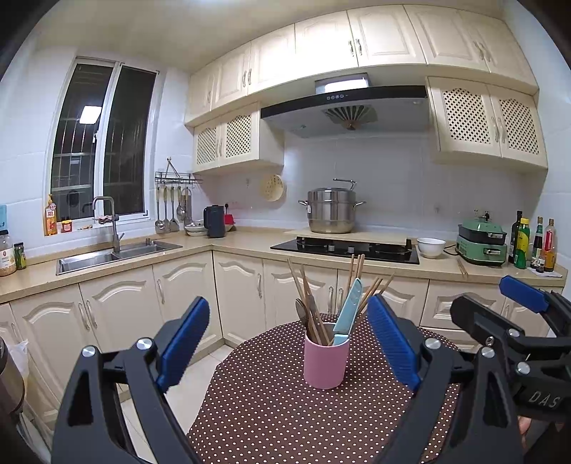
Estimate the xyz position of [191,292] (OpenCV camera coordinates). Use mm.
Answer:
(-579, 329, 1218)

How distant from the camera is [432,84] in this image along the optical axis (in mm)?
748

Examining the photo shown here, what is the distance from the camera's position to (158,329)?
100.4 cm

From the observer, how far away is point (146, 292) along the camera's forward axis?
94.9 cm

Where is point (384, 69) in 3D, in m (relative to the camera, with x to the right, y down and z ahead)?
(0.515, -0.888, 0.814)

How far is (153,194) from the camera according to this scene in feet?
4.911

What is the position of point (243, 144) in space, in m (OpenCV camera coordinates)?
(-0.308, -0.666, 1.440)

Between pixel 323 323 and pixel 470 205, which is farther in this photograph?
pixel 470 205

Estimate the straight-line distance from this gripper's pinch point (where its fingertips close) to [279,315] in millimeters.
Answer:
1095

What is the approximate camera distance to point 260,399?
0.316 meters

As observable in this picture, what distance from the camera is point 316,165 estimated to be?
60.21 inches

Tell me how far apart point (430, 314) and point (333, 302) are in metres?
0.456

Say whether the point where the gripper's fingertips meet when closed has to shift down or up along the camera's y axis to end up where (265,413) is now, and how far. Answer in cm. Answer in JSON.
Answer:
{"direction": "down", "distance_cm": 26.0}

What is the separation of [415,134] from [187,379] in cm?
212.9

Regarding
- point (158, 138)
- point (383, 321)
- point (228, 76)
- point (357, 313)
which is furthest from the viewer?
point (158, 138)

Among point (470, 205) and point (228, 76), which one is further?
point (228, 76)

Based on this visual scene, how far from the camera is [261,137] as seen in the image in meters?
1.378

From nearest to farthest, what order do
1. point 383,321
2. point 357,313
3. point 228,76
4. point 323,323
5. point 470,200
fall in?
point 383,321, point 357,313, point 323,323, point 470,200, point 228,76

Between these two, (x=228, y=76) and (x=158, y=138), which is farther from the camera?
(x=158, y=138)

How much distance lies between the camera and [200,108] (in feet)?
4.841

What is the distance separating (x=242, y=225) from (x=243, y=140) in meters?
0.794

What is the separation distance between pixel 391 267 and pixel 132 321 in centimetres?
125.5

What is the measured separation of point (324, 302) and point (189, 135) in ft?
5.770

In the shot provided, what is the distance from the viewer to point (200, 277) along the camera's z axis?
4.191 feet

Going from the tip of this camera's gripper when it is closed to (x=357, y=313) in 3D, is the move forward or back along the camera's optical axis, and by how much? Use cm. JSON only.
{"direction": "forward", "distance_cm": 21.8}

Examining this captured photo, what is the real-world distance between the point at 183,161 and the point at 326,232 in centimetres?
138.2

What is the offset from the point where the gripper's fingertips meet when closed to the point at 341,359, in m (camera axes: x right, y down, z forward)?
(0.097, 0.177, 0.205)
